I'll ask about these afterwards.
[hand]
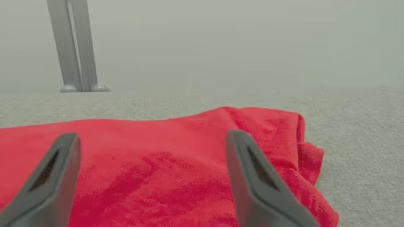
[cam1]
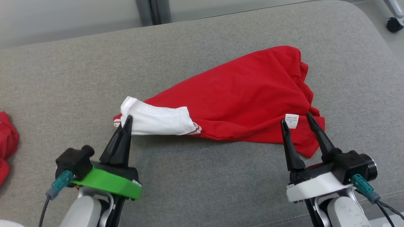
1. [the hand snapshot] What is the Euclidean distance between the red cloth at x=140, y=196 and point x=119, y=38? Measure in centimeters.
about 56.1 centimeters
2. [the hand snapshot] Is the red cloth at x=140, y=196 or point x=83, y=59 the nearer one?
the red cloth at x=140, y=196
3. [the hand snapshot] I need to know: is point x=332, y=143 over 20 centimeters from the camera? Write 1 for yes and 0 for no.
1
